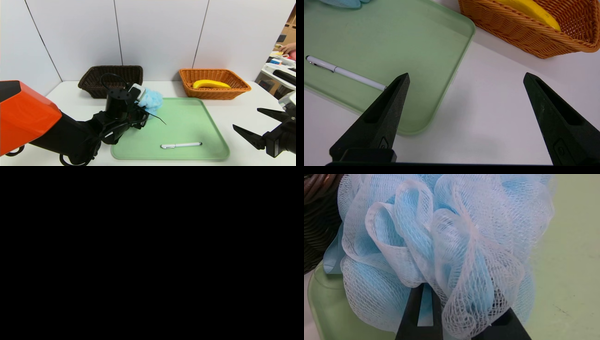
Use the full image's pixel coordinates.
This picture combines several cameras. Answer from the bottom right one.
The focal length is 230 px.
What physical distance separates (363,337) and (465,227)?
0.117 meters

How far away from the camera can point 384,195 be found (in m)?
0.135

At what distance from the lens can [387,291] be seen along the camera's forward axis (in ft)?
0.510

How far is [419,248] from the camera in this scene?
0.121m

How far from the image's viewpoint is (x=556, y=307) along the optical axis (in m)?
0.166

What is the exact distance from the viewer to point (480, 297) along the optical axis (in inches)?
4.15

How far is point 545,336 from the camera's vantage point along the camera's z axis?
0.157m

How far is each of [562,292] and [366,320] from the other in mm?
146

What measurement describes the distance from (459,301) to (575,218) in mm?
148

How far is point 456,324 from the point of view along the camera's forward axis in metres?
0.110

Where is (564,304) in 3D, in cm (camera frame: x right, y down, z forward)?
(8.0, 3.4, 16.7)

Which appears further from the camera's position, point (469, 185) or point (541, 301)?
point (541, 301)

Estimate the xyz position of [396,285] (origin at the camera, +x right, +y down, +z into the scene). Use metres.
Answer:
(-0.039, 0.020, 0.156)

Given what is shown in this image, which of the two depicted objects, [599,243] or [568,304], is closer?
[568,304]

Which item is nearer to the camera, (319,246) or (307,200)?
(307,200)

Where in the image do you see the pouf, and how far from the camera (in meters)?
(446, 224), 0.116 meters

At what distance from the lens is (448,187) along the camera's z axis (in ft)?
0.410
